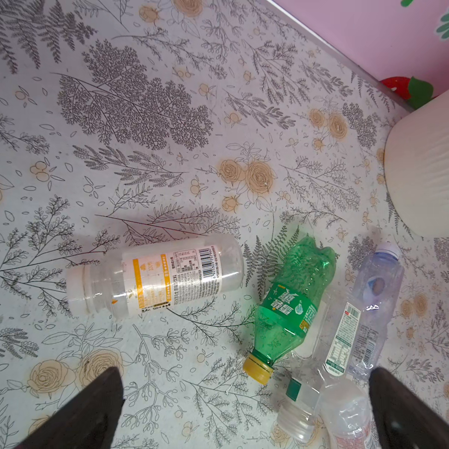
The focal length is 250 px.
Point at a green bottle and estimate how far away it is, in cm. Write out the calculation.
Position in the image: (289, 306)
Endpoints: (264, 299), (311, 322)
Size in the image = sqrt((311 - 264)**2 + (322 - 299)**2) = 52 px
Real size ~ 5.6 cm
Depth = focal length * real size / size in the image = 250 * 5.6 / 52 = 26.9 cm
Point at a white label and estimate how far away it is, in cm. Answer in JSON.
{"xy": [342, 343], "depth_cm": 29.2}
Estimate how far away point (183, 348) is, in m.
0.27
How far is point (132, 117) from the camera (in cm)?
27.4
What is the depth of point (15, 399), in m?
0.21
